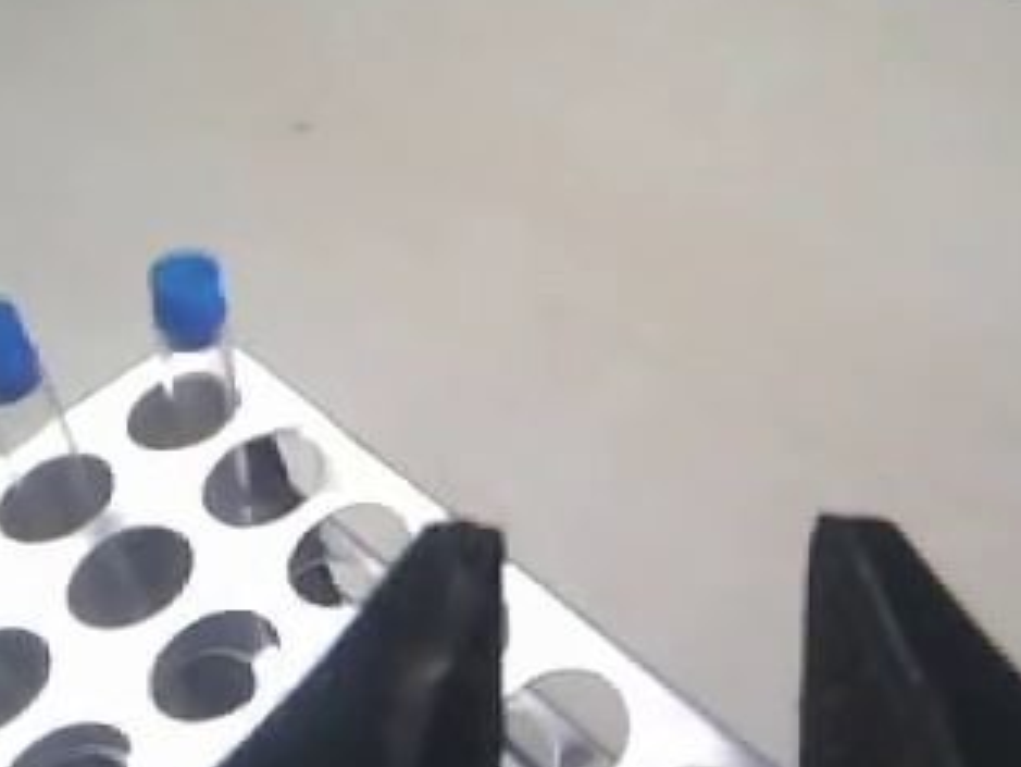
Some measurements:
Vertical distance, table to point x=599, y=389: 0.0 centimeters.
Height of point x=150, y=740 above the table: 8.2 centimeters.
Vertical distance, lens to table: 27.5 centimeters.
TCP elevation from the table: 17.9 centimeters.
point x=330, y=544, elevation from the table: 8.0 centimeters.
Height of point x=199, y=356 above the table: 10.2 centimeters.
